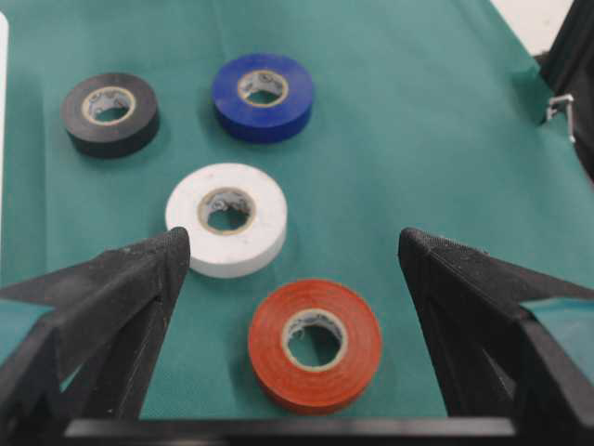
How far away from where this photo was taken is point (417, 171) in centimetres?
42.4

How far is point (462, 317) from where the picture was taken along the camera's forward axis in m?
0.120

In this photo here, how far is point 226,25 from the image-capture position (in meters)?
0.504

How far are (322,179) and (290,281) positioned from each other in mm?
83

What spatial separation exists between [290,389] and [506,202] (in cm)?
20.5

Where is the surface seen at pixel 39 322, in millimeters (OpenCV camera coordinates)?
(-40, 17, 94)

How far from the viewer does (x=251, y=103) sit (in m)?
0.430

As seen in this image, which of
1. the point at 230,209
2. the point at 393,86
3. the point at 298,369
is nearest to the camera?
the point at 298,369

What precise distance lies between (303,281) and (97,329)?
253 millimetres

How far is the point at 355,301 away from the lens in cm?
34.8

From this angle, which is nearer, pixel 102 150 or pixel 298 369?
pixel 298 369

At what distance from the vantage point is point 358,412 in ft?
1.084

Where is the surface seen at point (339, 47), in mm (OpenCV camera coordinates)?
(42, -143, 493)

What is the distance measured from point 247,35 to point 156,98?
0.100 m

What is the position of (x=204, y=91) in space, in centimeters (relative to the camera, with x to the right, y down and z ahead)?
(-6.6, -9.9, 46.1)

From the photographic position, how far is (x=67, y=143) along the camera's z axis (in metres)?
0.428

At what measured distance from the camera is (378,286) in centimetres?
37.4

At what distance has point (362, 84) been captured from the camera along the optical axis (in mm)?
471

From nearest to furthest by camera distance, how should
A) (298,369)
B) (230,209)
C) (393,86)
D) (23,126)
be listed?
1. (298,369)
2. (230,209)
3. (23,126)
4. (393,86)

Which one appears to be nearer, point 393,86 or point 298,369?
point 298,369

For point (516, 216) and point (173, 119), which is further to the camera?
point (173, 119)

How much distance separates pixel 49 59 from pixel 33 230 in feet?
0.533
